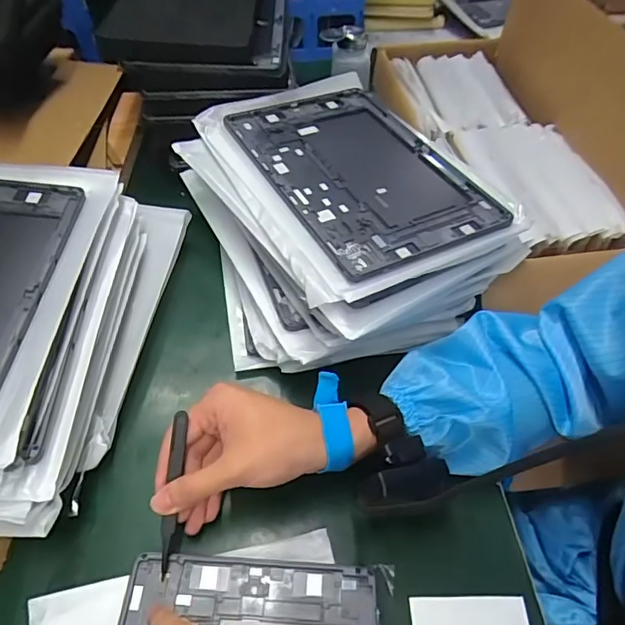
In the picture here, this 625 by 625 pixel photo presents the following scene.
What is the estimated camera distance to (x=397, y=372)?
0.399 m

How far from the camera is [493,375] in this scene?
14.67 inches

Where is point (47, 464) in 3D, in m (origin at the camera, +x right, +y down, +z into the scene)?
(-0.166, 0.095, 0.310)

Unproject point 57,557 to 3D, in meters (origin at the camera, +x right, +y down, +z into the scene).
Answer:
(-0.180, 0.173, 0.350)

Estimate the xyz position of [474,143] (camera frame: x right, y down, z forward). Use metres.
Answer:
(0.197, -0.206, 0.605)

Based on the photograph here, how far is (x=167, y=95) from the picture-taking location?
537 mm

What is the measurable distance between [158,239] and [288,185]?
0.156 meters

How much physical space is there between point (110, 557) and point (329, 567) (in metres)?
0.155

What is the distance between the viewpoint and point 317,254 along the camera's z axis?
0.390 meters

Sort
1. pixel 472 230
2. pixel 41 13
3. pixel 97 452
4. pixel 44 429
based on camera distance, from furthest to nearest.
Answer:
pixel 41 13 → pixel 472 230 → pixel 97 452 → pixel 44 429

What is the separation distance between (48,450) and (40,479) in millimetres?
18

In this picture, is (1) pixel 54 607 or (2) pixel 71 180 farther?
(2) pixel 71 180

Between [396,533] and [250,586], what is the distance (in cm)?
11.1

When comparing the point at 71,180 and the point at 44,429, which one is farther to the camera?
the point at 71,180

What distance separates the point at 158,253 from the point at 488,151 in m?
0.398

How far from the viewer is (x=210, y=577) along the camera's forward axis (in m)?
0.345

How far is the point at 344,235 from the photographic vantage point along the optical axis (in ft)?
1.339

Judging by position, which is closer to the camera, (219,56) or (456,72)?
(219,56)

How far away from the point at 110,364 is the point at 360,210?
0.248 meters

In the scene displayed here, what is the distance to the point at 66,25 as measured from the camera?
0.732 m

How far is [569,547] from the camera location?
476 mm

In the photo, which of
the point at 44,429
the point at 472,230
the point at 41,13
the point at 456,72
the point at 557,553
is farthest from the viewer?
the point at 456,72

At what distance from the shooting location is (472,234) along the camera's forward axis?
415mm
